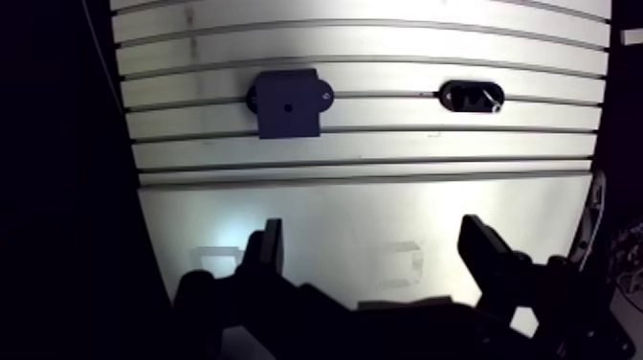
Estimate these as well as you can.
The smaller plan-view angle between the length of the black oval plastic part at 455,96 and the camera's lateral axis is 4°.
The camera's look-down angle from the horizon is 68°.
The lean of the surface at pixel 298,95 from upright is 88°.
